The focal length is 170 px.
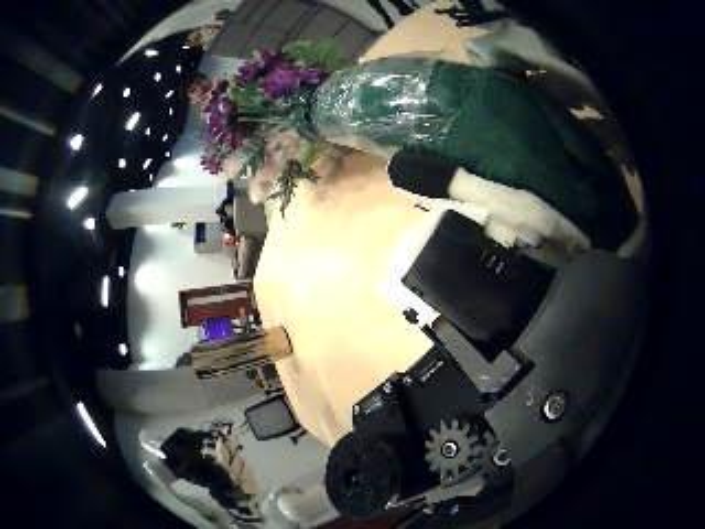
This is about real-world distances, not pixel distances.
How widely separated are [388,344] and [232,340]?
41.5cm

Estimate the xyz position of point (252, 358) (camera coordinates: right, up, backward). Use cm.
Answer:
(-25.5, -26.1, -36.8)

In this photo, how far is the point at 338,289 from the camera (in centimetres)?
26.3

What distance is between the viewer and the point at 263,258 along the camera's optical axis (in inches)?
24.08

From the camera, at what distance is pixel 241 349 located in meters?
0.361

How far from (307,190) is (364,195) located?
0.544ft

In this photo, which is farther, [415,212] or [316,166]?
[316,166]

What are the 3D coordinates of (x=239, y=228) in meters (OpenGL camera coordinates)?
(-1.826, 0.544, -2.476)

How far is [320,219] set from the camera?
0.291 meters

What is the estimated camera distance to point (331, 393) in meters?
0.309

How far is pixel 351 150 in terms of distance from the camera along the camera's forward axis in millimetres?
225

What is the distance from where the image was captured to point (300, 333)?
394 millimetres

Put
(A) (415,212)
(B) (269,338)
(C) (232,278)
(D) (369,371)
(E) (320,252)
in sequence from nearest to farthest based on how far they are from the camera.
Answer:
(A) (415,212) → (D) (369,371) → (E) (320,252) → (B) (269,338) → (C) (232,278)

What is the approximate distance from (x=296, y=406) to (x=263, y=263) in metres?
0.619

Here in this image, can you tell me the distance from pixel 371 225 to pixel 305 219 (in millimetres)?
179

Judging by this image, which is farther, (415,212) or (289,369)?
(289,369)

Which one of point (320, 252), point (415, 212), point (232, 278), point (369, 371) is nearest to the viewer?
point (415, 212)

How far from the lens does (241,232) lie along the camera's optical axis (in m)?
2.479

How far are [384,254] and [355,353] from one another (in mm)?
162

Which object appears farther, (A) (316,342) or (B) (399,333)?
(A) (316,342)

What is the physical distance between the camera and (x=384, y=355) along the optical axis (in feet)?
0.651

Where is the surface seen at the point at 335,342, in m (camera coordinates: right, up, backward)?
(-0.021, -0.146, -0.278)

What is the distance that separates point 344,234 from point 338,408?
0.375m
